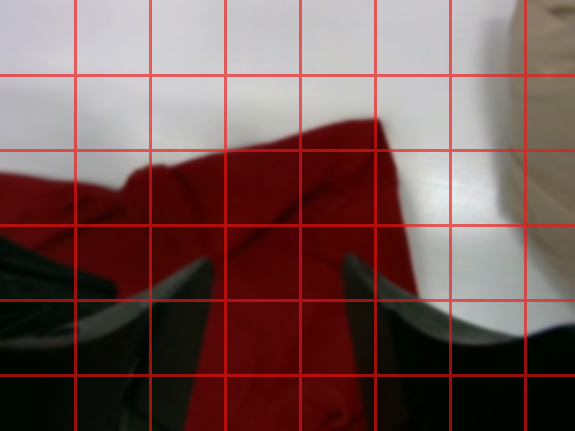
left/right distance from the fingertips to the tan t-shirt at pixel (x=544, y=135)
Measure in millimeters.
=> Right by 142 mm
